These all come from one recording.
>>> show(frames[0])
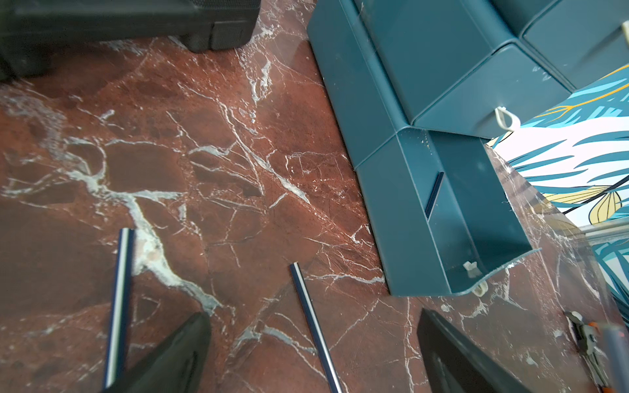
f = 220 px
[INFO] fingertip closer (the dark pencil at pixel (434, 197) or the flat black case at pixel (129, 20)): The flat black case.
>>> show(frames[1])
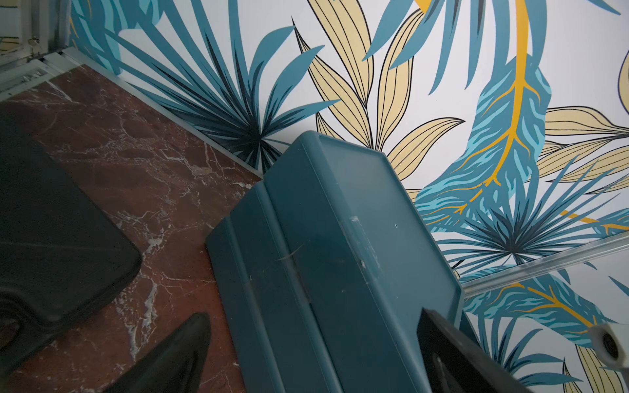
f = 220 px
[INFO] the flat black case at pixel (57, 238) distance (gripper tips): 0.214 meters.
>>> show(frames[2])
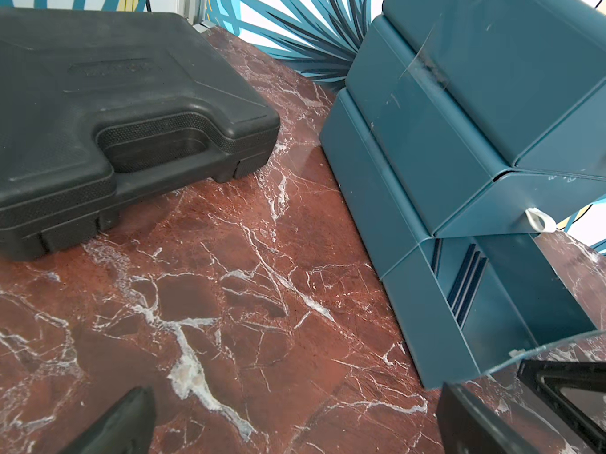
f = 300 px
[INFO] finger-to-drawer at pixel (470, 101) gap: 0.217 meters.
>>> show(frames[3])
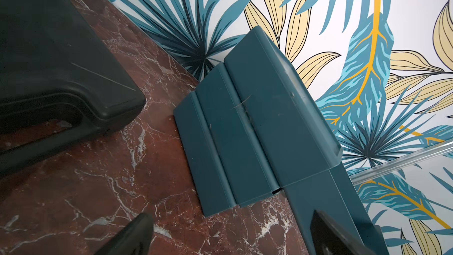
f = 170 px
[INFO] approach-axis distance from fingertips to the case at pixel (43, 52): 0.118 meters.
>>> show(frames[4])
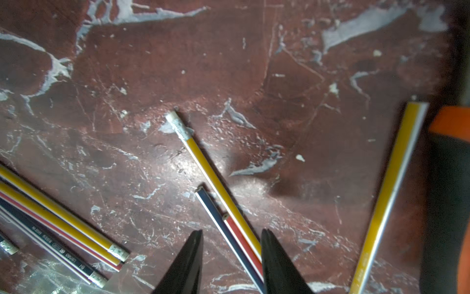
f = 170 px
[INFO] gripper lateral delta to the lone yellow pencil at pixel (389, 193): 0.090 meters to the right.
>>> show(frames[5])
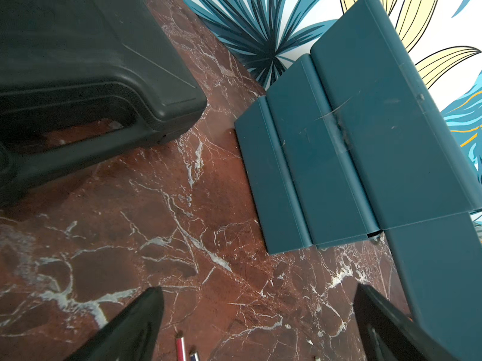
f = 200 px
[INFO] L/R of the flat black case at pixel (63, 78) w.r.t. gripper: Left.
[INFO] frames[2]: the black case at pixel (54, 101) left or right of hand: Left.
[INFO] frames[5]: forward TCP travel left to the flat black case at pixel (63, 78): 0.089 meters.
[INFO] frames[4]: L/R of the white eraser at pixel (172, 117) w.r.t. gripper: Left.
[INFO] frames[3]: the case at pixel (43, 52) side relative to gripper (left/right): Left.
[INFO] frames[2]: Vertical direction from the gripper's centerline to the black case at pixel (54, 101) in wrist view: Up.
